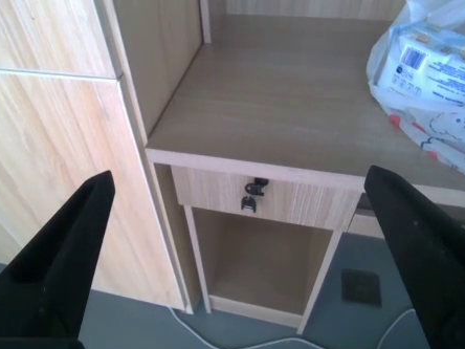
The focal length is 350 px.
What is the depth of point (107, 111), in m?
0.47
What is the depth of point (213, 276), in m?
0.96
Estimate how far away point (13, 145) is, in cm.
58.5
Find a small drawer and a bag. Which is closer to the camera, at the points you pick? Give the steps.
Small drawer: pixel (295, 203), depth ≈ 54.3 cm
Bag: pixel (456, 79), depth ≈ 43.8 cm
Comparison: 43.8 < 54.3
Answer: bag
